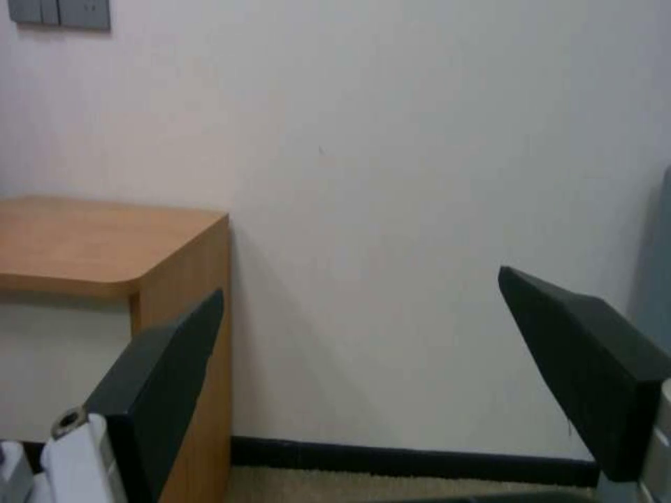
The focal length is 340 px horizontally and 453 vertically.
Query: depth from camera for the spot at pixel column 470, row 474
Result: 0.759 m
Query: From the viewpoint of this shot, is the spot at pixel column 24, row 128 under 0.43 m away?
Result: No
